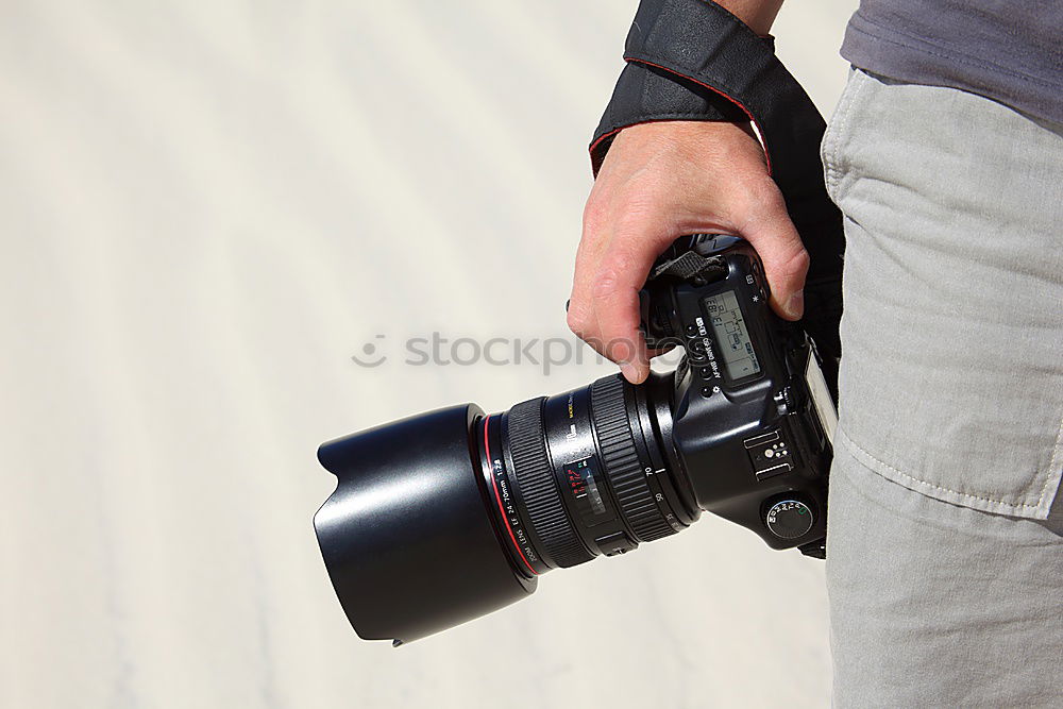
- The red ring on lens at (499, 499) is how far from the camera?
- The red ring on lens at (499, 499) sits about 0.722 m away.
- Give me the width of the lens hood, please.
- My estimate is 0.106 m.
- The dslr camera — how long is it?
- Around 0.266 m long.
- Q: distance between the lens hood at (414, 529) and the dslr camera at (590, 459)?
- 0.093 m
